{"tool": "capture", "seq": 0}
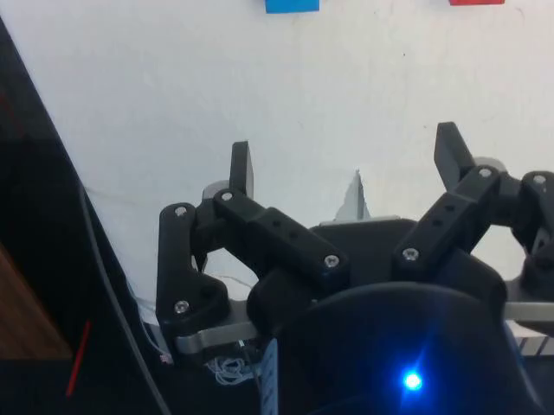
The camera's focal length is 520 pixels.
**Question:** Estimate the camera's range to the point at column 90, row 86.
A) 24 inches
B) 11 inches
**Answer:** A

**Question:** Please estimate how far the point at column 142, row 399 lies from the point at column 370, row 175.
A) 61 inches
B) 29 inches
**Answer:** B

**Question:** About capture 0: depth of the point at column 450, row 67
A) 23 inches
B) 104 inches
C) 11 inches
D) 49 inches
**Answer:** A

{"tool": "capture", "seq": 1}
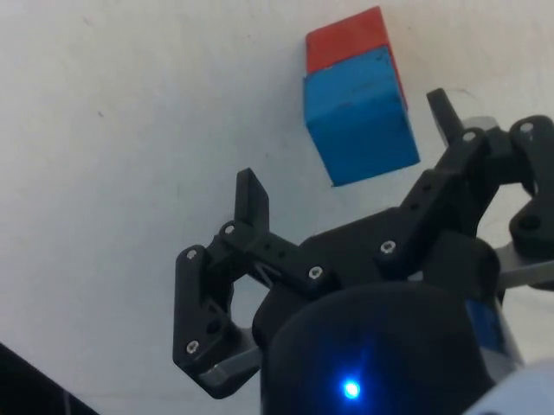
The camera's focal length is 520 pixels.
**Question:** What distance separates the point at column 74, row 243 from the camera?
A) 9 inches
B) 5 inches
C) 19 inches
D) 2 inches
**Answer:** C

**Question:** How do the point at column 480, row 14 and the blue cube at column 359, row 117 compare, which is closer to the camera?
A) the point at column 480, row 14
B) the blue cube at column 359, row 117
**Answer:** B

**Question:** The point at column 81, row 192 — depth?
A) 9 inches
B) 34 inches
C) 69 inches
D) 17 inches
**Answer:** D

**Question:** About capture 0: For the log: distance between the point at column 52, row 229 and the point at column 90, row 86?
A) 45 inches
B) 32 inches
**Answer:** B

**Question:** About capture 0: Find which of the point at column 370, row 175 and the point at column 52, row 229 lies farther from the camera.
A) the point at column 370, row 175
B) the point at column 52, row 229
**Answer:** B

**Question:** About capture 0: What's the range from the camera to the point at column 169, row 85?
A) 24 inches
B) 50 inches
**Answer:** A

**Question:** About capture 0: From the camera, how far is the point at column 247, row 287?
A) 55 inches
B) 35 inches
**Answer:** B

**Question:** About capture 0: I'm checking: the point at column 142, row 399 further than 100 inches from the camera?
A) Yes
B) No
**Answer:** B

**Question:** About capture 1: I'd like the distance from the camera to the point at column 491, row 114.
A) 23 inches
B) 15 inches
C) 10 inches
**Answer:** B

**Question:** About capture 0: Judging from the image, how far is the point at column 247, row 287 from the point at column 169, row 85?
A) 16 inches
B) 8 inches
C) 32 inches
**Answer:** A

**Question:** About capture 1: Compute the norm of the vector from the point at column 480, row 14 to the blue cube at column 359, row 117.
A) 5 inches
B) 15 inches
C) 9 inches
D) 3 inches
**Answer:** A

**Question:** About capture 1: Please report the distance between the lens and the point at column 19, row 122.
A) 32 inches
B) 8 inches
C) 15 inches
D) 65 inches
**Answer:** C

